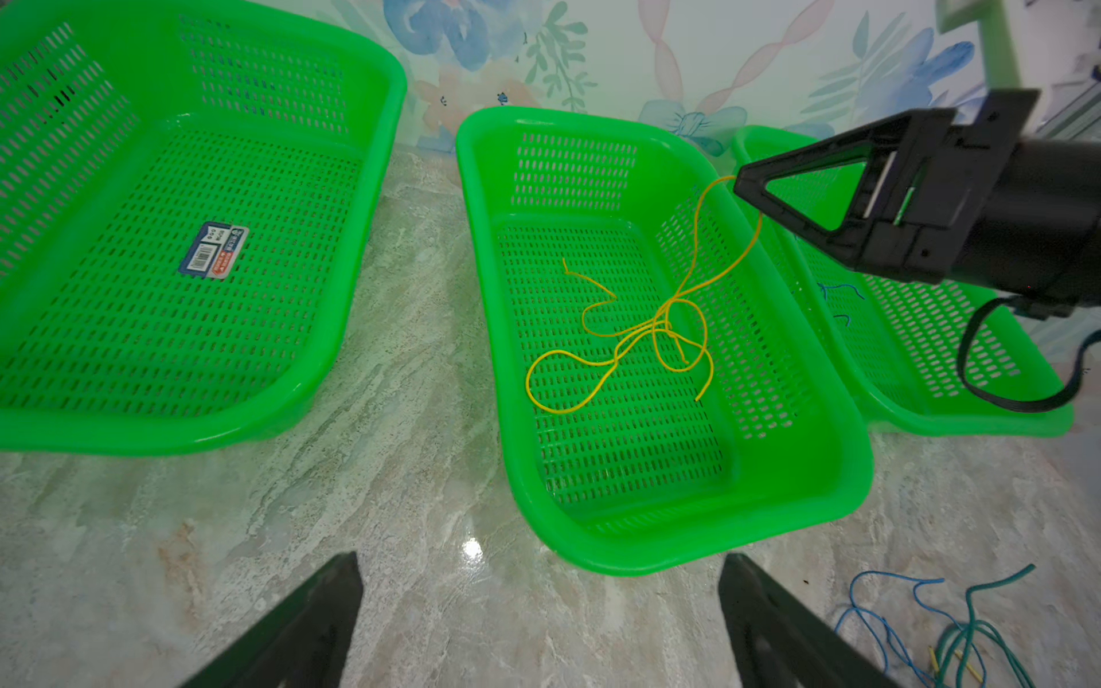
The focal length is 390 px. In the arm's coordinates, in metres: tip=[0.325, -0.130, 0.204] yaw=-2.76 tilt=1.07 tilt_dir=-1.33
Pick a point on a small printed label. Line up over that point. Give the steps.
Small printed label: pixel (215, 247)
Spot straight below the gripper: (471, 601)
Offset right in the image: about -0.236 m
Offset up in the image: about 0.235 m
Image right, in the arm's axes = (cos(yaw), sin(yaw)) = (cos(-2.76), sin(-2.76)) = (-0.928, -0.372)
Image up, in the arm's axes = (-sin(yaw), cos(yaw)) = (0.372, -0.928)
Move = offset right * image right + offset up * image up = -0.236 * (-0.928, -0.372) + 0.235 * (0.372, -0.928) = (0.306, -0.130) m
Goal = tip + move = (0.325, -0.130) + (0.306, -0.130) = (0.631, -0.260) m
Distance to move = sqrt(0.306^2 + (-0.130)^2) = 0.332 m
Lined up before the move (within 0.02 m)? 0.332 >= 0.02, so no
